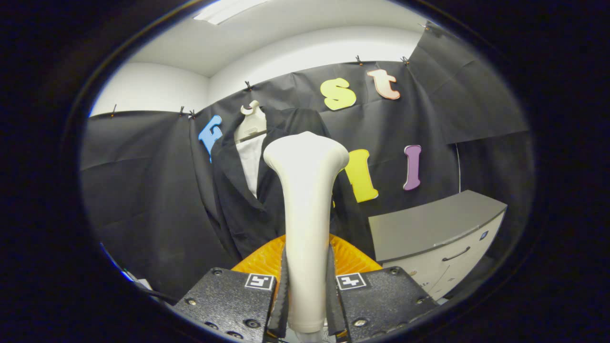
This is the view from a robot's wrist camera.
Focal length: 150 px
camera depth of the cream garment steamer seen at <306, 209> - 12 cm.
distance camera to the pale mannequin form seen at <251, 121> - 45 cm.
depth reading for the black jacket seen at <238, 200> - 42 cm.
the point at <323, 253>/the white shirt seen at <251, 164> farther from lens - The white shirt seen at <251, 164>.
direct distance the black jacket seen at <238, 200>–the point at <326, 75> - 96 cm.
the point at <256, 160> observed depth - 43 cm.
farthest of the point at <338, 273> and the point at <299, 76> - The point at <299, 76>.
